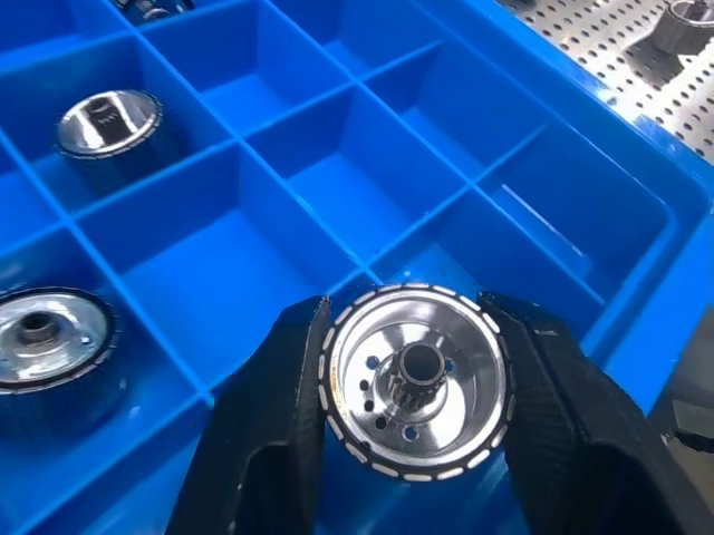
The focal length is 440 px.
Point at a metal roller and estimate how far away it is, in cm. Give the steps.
Pixel: (417, 398)
Edge pixels: (395, 287), (433, 479)
Size in the image = √((433 − 395)² + (479 − 287)²) = 196 px
True size ≈ 3.8 cm
Distance = focal length × true size / size in the image = 440 × 3.8 / 196 = 8.5 cm
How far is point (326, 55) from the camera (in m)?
0.16
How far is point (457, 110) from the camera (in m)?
0.19
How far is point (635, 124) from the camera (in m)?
0.15
